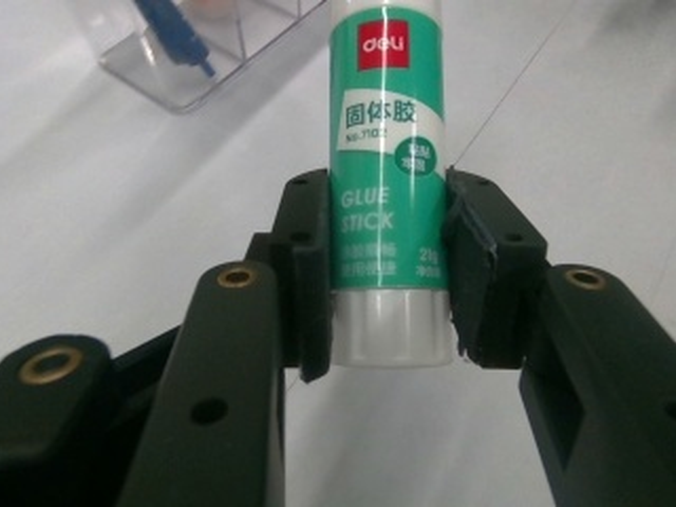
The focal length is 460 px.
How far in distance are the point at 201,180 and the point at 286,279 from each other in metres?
0.13

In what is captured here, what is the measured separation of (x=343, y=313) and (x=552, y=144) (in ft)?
0.54

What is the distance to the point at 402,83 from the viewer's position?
8.4cm

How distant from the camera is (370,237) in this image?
81 mm

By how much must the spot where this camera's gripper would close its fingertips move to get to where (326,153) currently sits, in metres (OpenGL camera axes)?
(-0.014, 0.039, -0.090)

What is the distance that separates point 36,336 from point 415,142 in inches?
5.75

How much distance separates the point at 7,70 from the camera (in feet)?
0.71

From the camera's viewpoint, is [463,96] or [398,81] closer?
[398,81]

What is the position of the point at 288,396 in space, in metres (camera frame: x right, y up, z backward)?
(-0.016, -0.046, -0.150)

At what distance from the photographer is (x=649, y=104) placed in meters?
0.22

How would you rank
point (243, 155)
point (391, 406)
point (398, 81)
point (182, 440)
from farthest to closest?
point (243, 155), point (391, 406), point (398, 81), point (182, 440)

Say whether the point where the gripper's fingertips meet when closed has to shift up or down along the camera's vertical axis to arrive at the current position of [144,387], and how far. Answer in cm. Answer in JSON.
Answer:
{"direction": "down", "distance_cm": 2.4}

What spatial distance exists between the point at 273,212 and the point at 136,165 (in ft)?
0.20

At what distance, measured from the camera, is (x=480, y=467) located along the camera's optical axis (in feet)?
0.46

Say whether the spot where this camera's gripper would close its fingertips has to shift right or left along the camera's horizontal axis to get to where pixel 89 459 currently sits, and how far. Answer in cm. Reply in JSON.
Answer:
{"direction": "left", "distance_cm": 3.7}

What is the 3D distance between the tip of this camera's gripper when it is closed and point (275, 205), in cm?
8.5

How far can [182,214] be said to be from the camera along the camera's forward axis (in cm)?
18.2

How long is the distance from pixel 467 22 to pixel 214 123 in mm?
145

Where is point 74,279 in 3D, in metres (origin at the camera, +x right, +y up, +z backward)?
(-0.095, -0.009, -0.168)

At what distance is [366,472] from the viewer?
0.457 feet

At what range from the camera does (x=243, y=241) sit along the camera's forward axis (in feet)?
0.58

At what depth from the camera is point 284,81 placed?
21.7 centimetres

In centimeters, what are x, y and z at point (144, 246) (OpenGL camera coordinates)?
(-7.3, 0.3, -17.5)

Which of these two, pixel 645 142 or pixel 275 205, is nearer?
pixel 275 205

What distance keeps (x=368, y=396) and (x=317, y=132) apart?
115mm

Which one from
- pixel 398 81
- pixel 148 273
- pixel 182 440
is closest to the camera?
pixel 182 440

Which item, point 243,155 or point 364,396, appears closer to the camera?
point 364,396
